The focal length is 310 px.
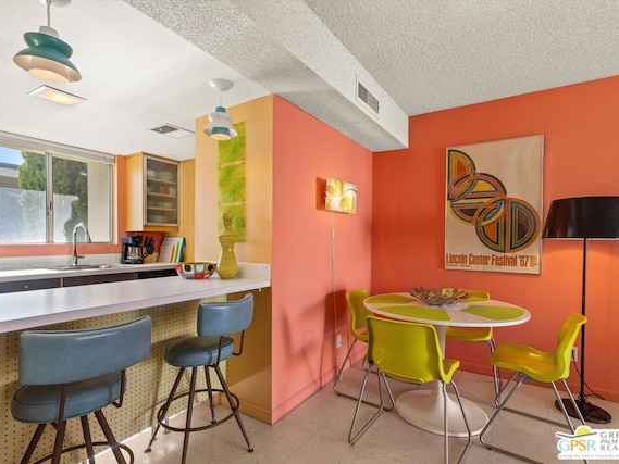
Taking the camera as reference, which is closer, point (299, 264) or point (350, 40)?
point (350, 40)

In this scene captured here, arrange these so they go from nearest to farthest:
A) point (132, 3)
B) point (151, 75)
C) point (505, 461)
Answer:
point (132, 3), point (505, 461), point (151, 75)

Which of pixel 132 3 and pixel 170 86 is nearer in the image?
pixel 132 3

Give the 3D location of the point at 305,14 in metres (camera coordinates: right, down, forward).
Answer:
(-0.03, -1.27, 1.83)

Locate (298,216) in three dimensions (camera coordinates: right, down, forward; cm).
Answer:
(-9, -12, 256)

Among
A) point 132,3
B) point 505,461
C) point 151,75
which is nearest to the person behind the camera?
point 132,3

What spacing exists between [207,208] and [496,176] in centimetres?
270

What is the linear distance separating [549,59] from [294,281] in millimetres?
2588

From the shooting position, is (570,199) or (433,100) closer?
(570,199)

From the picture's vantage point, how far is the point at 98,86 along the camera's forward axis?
2434 millimetres

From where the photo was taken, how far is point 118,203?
4360mm

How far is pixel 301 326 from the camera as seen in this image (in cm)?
260

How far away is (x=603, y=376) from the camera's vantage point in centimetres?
262

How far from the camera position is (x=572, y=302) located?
2.73 metres

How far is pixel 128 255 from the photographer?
14.0 ft

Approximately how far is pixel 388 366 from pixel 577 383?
6.57ft

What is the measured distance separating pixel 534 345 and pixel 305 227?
7.70ft

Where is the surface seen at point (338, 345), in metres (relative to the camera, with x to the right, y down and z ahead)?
(0.29, 1.11, 3.08)

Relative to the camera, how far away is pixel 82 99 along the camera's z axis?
258cm

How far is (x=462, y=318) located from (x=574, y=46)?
208 cm

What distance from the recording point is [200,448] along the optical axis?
1966 mm

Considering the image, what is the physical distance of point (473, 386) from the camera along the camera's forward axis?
2.81 meters

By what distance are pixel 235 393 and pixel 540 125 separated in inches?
138
